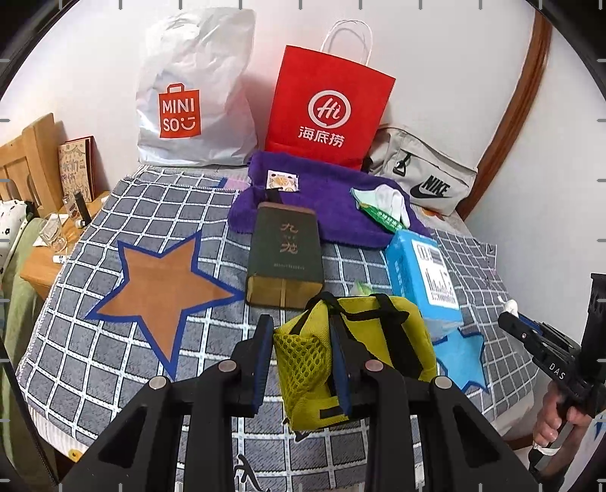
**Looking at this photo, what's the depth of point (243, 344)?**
3.6 inches

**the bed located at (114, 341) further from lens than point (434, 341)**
no

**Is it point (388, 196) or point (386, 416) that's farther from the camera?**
point (388, 196)

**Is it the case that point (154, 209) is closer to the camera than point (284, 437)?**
no

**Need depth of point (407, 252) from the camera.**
12.2 inches

